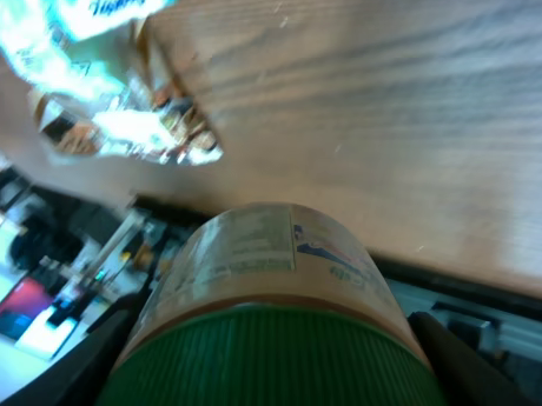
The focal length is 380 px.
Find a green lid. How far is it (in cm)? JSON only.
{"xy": [259, 354], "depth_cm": 5.7}
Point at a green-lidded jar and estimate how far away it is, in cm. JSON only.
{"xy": [272, 325], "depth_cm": 6.1}
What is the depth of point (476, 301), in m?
0.27
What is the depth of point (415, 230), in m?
0.25
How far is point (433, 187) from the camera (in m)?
0.21
